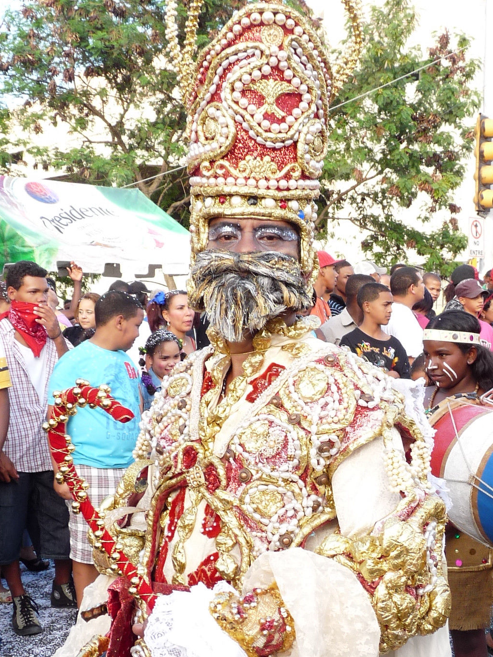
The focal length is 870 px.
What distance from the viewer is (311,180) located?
6.93 ft

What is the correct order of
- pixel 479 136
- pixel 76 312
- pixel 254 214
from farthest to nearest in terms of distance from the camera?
pixel 479 136, pixel 76 312, pixel 254 214

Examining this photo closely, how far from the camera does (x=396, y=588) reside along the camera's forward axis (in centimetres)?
167

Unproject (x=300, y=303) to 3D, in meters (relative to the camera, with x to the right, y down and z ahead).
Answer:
(0.12, -0.06, 2.00)

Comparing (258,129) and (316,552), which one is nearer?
(316,552)

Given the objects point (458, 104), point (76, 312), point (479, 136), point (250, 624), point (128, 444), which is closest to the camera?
point (250, 624)

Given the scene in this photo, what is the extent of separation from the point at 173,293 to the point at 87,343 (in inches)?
42.0

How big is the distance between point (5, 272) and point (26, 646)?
2.85 metres

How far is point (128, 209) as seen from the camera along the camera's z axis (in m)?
14.1

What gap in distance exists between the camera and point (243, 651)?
1.60m

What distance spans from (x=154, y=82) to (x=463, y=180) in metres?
6.50

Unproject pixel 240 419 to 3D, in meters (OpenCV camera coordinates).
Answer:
(-0.01, 0.21, 2.00)

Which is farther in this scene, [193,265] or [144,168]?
[144,168]

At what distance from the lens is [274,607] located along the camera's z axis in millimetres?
1645

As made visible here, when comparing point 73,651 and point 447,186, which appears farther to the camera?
point 447,186

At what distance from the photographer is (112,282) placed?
532 inches

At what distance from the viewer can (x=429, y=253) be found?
17455 mm

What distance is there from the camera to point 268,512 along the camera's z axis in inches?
71.9

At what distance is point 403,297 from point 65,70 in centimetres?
1017

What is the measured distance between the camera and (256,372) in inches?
80.9

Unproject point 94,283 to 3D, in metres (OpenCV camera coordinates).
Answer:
(-2.37, -0.69, 14.05)

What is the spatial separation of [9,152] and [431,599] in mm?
19082

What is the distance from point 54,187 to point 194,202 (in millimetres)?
11882
